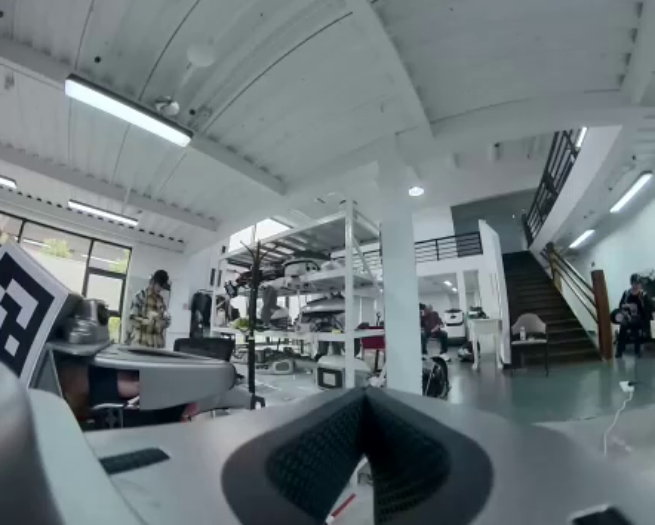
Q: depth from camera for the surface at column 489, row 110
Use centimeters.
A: 136.2 cm
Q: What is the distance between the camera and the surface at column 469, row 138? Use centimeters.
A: 149.5 cm
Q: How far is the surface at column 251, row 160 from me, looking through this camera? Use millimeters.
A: 2337 mm
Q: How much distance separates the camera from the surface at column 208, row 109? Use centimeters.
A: 165.0 cm
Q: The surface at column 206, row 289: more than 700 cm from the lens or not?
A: No
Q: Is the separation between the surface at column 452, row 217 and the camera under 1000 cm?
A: Yes
